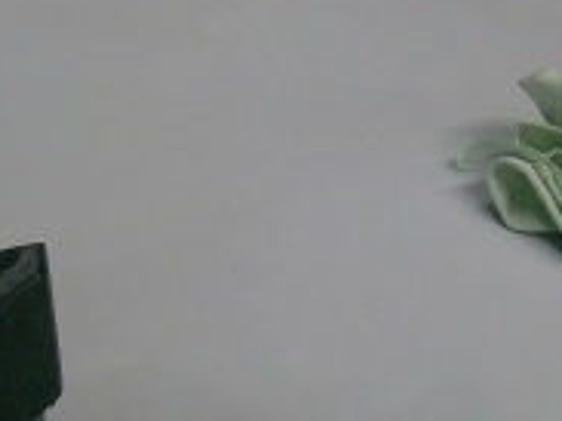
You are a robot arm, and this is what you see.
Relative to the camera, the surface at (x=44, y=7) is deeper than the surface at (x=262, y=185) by 74 mm.
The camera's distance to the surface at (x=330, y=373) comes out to 209 mm.
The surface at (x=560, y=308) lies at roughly 257 mm from the camera.
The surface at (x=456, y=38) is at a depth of 448 mm.
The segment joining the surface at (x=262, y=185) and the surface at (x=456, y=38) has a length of 239 mm.
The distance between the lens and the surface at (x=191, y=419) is 186 mm.
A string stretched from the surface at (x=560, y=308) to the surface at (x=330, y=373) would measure 108 mm.
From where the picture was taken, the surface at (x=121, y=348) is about 199 mm away.
